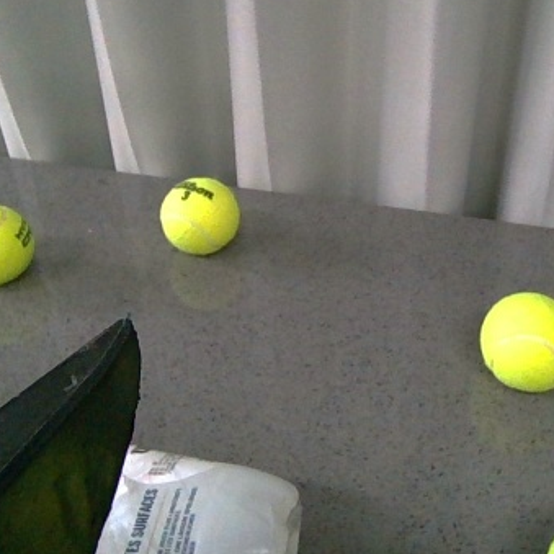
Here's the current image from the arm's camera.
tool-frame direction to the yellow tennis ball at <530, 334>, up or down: down
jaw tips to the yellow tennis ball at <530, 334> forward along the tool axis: 0.251m
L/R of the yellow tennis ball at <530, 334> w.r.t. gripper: right
